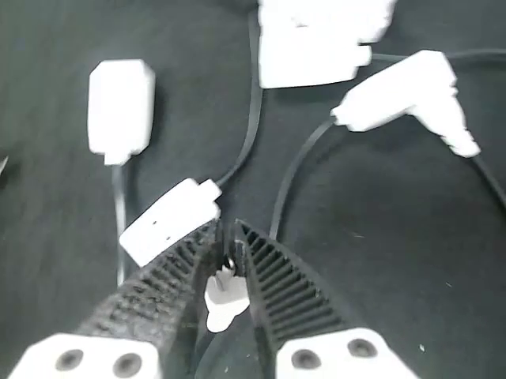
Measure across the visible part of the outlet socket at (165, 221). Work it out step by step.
True span ≈ 6.2 cm
Opposite edges: (124, 248), (218, 187)
Apparent span = sqrt((218 - 124)^2 + (248 - 187)^2) = 112 px
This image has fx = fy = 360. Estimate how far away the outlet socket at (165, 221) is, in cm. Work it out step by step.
Depth = focal length * true span / apparent span = 360 * 6.2 / 112 = 19.9 cm
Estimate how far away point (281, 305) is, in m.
0.091
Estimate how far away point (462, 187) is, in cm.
20.1
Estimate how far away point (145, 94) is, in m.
0.216
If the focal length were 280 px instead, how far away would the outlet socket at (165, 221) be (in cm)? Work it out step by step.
Depth = focal length * true span / apparent span = 280 * 6.2 / 112 = 15.5 cm
